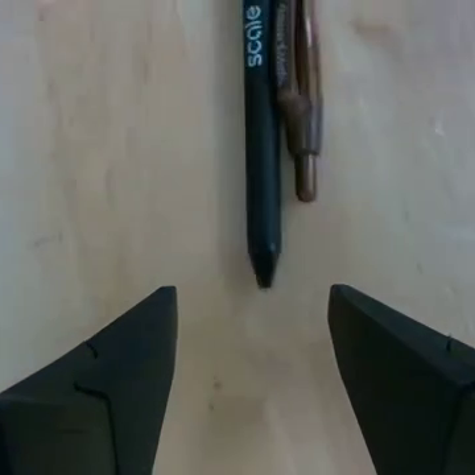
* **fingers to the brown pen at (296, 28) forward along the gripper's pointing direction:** 4 cm
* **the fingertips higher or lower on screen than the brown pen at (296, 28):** lower
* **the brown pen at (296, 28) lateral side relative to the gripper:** right
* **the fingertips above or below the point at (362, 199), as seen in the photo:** below
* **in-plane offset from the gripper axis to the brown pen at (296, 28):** right: 1 cm, up: 7 cm
